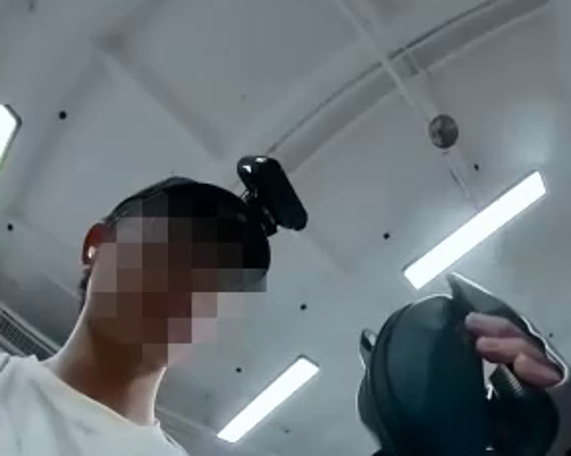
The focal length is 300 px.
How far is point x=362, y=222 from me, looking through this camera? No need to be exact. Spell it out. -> two hundred sixty centimetres
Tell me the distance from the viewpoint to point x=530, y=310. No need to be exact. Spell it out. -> two hundred eighty centimetres
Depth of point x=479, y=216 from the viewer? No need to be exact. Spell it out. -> one hundred sixty-eight centimetres
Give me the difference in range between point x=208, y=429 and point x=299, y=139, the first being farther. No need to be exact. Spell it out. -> one hundred thirteen centimetres
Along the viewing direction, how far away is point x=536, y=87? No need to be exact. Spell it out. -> two hundred five centimetres
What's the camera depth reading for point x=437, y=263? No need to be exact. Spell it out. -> one hundred eighty centimetres
